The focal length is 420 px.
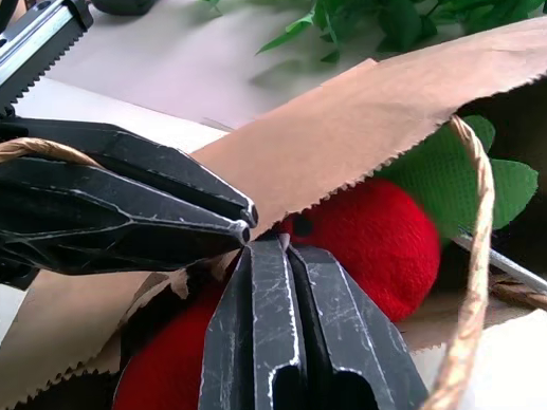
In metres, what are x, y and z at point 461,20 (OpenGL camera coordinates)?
(0.159, 0.157, -0.359)

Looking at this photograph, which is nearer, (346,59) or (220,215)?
(220,215)

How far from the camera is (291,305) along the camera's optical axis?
67 mm

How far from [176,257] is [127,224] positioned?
16 millimetres

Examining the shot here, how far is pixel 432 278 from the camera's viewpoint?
106 millimetres

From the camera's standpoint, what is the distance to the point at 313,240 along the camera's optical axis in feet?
0.35

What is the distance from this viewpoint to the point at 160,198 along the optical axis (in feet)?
0.30

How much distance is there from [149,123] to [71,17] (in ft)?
0.82

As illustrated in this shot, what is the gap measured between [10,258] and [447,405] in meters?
0.10

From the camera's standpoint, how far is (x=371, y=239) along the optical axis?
0.343 ft

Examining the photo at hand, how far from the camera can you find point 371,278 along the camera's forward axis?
3.98 inches

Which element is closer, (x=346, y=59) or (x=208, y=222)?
(x=208, y=222)

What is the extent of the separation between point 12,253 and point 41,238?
0.047 ft

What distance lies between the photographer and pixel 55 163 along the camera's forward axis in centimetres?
9.2

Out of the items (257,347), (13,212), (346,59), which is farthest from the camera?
(346,59)

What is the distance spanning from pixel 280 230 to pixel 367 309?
0.04 meters

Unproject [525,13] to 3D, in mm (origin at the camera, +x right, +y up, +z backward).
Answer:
(186, 142, -316)

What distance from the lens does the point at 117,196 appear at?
3.52 inches

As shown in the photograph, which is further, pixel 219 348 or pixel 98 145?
pixel 98 145

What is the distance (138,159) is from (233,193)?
2.4cm

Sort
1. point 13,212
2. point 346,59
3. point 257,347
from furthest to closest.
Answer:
point 346,59 → point 13,212 → point 257,347

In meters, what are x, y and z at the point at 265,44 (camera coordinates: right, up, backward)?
(-0.009, 0.160, -0.415)

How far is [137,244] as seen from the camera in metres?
0.09
